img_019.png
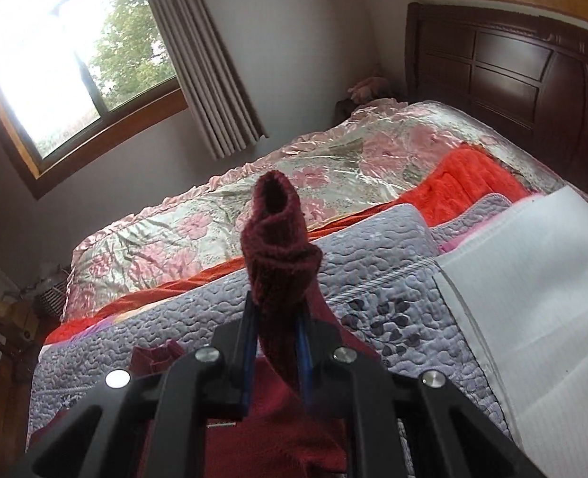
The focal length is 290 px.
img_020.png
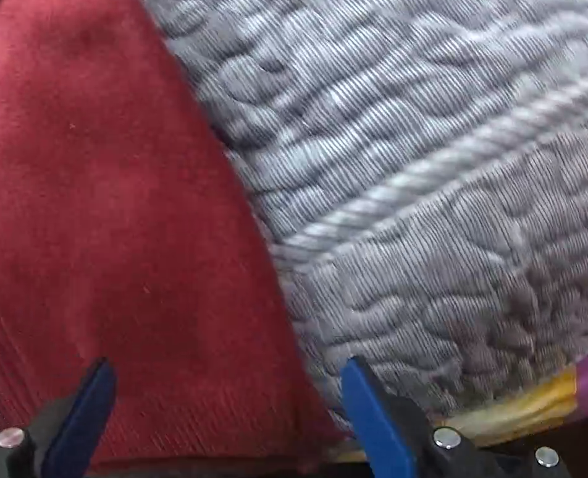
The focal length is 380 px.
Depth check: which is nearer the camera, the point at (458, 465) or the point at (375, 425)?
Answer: point at (458, 465)
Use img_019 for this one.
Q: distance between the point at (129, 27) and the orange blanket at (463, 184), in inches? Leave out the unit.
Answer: 74.7
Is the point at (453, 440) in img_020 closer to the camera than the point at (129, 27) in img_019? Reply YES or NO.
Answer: YES
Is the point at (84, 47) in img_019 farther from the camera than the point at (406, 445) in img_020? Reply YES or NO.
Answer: YES
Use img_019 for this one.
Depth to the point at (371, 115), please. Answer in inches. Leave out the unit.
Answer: 46.3
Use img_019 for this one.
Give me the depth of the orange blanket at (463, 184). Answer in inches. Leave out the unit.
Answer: 25.0
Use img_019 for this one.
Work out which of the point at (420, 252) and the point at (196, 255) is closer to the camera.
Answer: point at (420, 252)
